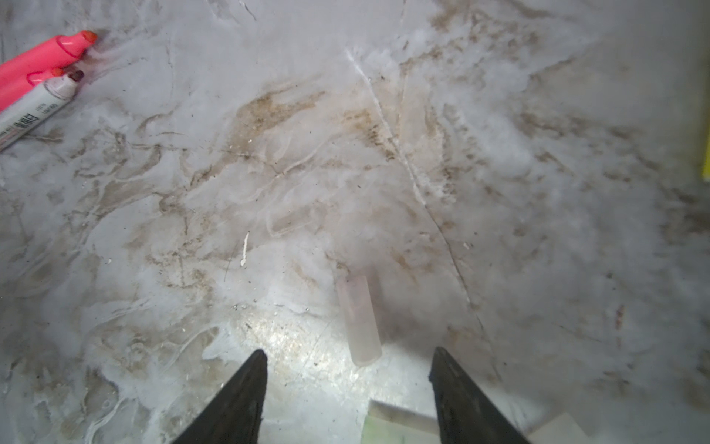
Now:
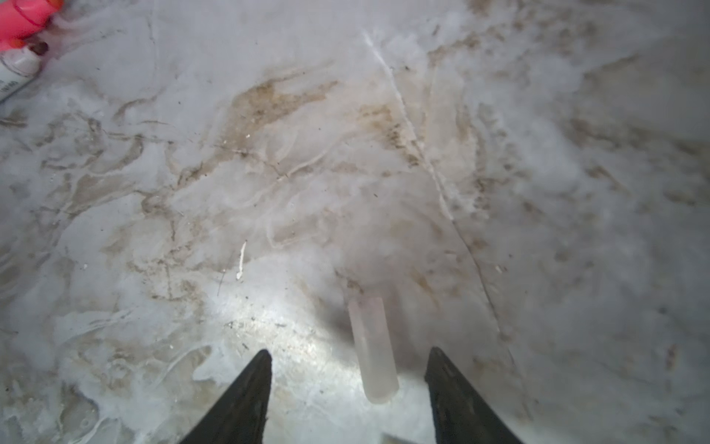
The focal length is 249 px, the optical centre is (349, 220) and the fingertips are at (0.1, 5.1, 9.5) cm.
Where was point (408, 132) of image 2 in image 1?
[385, 131]
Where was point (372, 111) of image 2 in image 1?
[354, 115]
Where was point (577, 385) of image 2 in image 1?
[539, 347]
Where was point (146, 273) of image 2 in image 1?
[162, 264]
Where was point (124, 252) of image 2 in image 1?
[144, 246]
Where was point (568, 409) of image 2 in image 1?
[533, 369]
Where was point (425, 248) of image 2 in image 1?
[402, 230]
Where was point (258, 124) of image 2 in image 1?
[259, 130]
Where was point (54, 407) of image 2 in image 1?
[79, 391]
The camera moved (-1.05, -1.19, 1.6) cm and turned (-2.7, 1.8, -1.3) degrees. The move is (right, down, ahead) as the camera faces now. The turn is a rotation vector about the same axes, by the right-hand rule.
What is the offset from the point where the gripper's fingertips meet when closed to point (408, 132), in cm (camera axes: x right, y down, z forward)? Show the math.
In image 1: (385, 131)
Lens distortion: small
With the camera's turn undone = (385, 131) rotated by (2.7, -1.8, 1.3) degrees = (380, 119)
Disparity in x = 380 - 408 = -28 px
Pixels from centre = 380 - 349 = 31 px
Depth = (focal length · move right - pixels from centre · move ahead) / disparity = (249 · (-1.05) - 31 · 1.6) / (-28) = (-261.45 - 49.6) / (-28) = -311.05 / (-28) = 11.1 cm
Right of the camera ≈ 2.6 cm
Down from the camera ≈ -3.7 cm
From the fingertips = (right, down, depth) - fingertips = (2.6, -3.7, 11.1) - (0.1, 5.1, 9.5) = (2.5, -8.8, 1.6) cm
Would the fingertips close on that exact spot? no
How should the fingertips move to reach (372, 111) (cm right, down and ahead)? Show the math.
In image 1: (354, 115)
Lens distortion: small
With the camera's turn undone = (354, 115) rotated by (2.7, -1.8, 1.3) degrees = (349, 101)
Disparity in x = 349 - 372 = -23 px
Pixels from centre = 349 - 349 = 0 px
Depth = (focal length · move right - pixels from centre · move ahead) / disparity = (249 · (-1.05) - 0 · 1.6) / (-23) = (-261.45 - 0) / (-23) = -261.45 / (-23) = 11.4 cm
Right of the camera ≈ 1.0 cm
Down from the camera ≈ -4.6 cm
From the fingertips = (right, down, depth) - fingertips = (1.0, -4.6, 11.4) - (0.1, 5.1, 9.5) = (0.9, -9.7, 1.9) cm
Would the fingertips close on that exact spot? no
